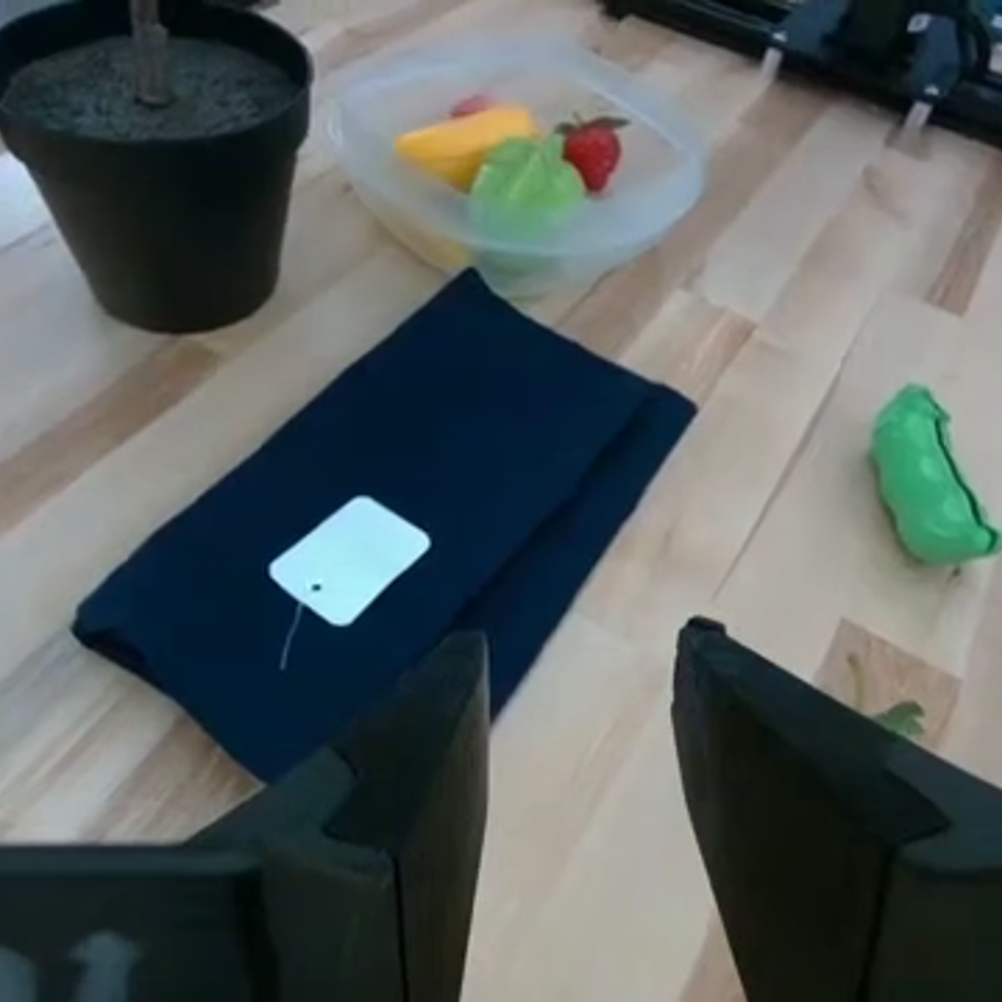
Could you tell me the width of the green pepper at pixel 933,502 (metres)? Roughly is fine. 0.03
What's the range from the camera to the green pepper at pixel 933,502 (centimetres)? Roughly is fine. 34
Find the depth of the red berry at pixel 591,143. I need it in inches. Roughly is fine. 19
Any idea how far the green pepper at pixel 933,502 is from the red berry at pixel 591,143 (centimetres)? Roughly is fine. 26
